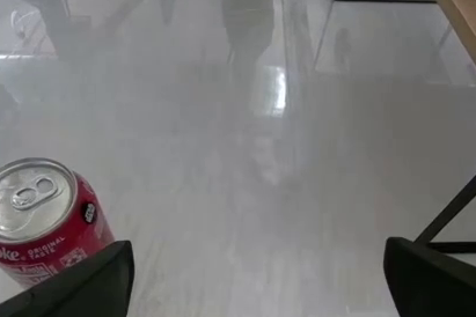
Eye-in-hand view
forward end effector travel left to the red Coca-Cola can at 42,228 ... 8 cm
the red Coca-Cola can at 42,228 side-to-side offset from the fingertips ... Left by 10 cm
